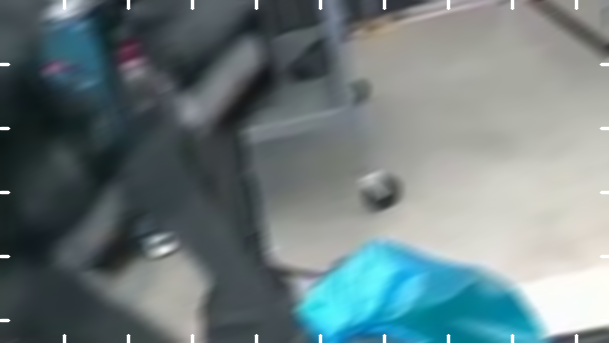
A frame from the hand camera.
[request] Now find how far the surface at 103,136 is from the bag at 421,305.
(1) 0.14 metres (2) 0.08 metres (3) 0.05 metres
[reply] 1
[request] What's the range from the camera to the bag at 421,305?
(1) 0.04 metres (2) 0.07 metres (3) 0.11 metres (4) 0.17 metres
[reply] 3
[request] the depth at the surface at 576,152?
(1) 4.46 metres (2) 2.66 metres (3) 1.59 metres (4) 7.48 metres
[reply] 2
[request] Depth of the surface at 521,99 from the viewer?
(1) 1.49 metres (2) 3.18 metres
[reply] 2
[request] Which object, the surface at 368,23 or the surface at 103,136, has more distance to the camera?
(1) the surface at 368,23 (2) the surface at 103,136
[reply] 1
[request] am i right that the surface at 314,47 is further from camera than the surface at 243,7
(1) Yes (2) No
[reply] 1
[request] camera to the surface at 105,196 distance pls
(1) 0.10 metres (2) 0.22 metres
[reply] 2
